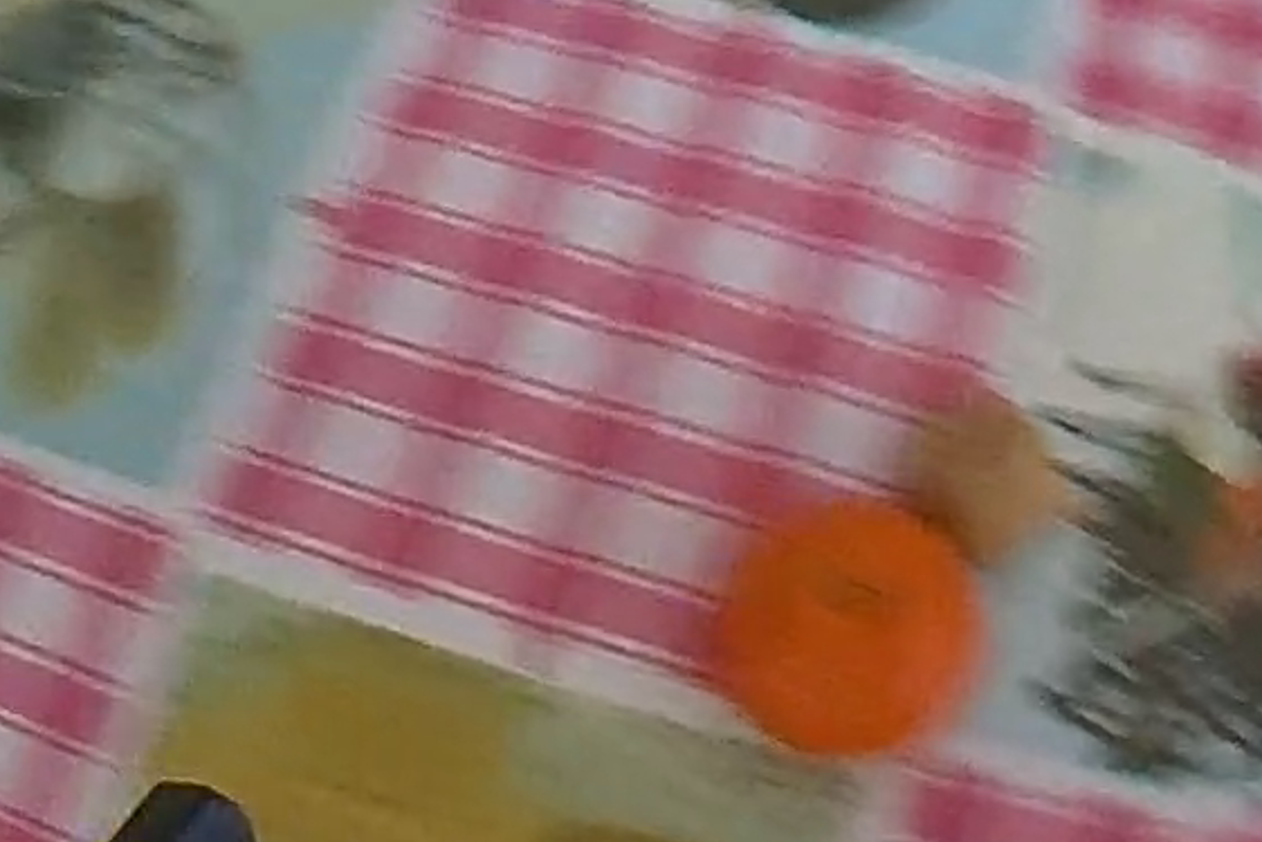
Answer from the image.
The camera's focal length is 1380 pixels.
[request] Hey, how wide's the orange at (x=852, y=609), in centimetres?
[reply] Just about 3.8 centimetres.
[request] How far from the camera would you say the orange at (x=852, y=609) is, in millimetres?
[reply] Roughly 192 millimetres from the viewpoint.
